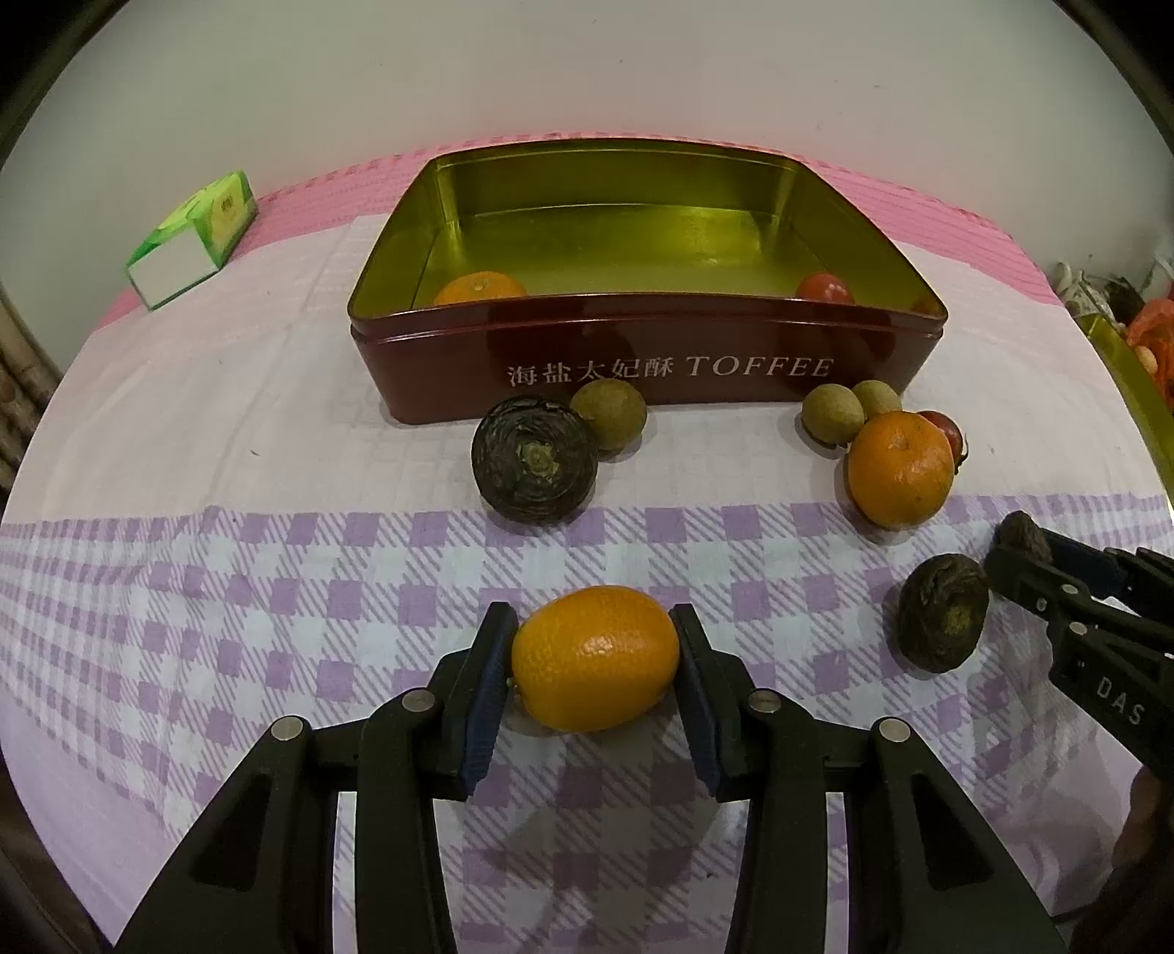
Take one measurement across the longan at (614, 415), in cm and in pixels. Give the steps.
Physical size ~ 2.6 cm
Opposite edges: (592, 381), (634, 446)
Size in pixels = sqrt((634 - 592)**2 + (446 - 381)**2) = 77 px
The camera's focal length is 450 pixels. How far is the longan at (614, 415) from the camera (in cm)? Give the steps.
Distance from the camera = focal length * physical size / size in pixels = 450 * 2.6 / 77 = 15.2 cm
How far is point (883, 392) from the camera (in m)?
0.146
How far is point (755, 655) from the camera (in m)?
0.122
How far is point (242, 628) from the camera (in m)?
0.121
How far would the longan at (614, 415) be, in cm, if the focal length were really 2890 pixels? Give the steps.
Distance from the camera = focal length * physical size / size in pixels = 2890 * 2.6 / 77 = 97.6 cm
